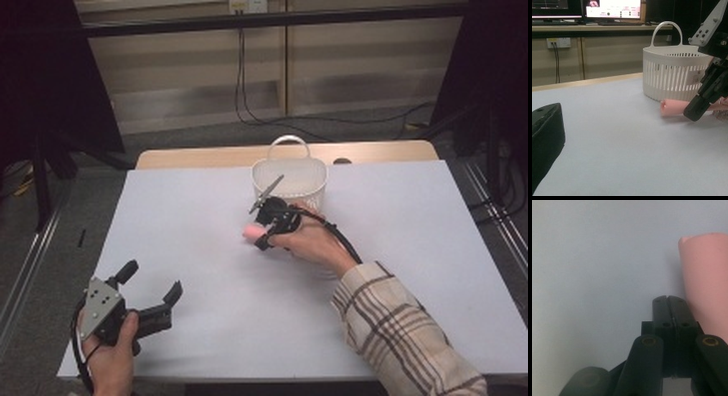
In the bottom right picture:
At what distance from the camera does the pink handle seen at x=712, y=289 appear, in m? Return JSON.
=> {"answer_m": 0.077}
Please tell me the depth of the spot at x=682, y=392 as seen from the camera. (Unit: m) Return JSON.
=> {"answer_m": 0.101}
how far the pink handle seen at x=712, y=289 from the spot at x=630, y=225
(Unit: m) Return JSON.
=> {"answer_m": 0.090}
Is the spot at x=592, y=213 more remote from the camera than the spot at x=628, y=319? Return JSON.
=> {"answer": true}
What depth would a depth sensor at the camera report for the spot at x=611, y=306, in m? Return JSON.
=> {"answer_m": 0.130}
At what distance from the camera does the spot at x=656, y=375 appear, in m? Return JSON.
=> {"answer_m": 0.052}
